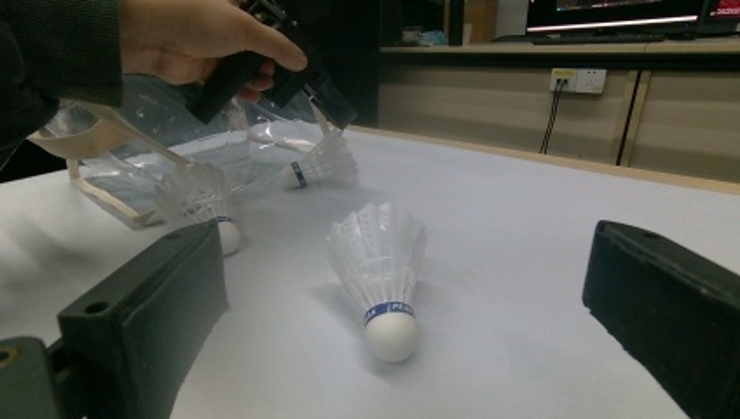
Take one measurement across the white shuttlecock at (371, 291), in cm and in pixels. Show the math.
Actual size ≈ 7.5 cm
Opposite edges: (368, 344), (378, 207)
Apparent size = √((378 − 368)² + (344 − 207)²) = 137 px
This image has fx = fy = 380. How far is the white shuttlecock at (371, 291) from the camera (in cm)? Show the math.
Distance from the camera = focal length × actual size ÷ apparent size = 380 × 7.5 ÷ 137 = 20.8 cm
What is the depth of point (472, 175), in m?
0.419
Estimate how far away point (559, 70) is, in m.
1.379
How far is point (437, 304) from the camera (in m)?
0.225
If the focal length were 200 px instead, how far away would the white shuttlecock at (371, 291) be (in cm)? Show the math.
Distance from the camera = focal length × actual size ÷ apparent size = 200 × 7.5 ÷ 137 = 10.9 cm
